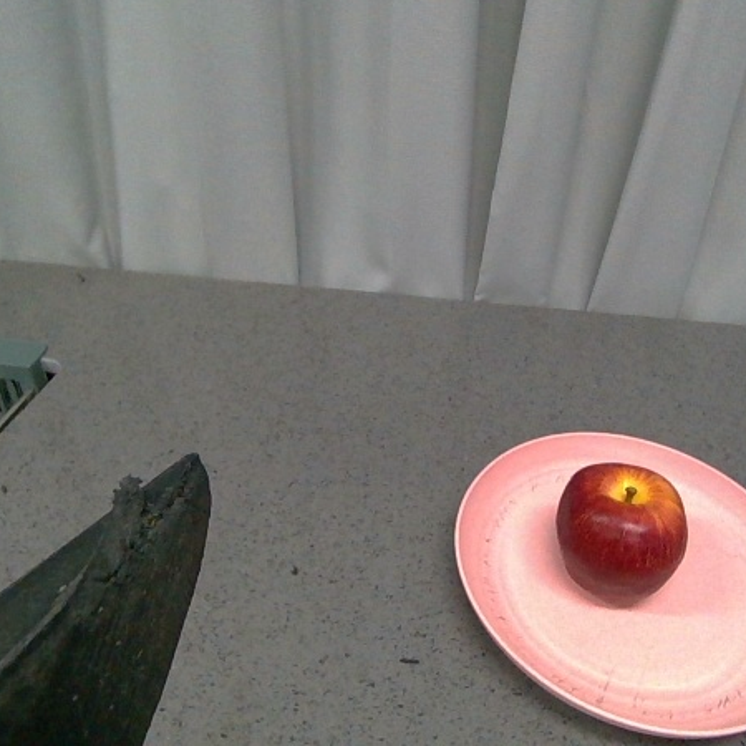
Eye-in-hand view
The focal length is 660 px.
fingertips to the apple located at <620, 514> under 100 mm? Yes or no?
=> No.
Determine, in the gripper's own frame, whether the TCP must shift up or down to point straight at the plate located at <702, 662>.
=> Down.
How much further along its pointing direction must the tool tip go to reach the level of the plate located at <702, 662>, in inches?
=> 6.4 in.
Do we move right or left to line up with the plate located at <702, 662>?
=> Right.
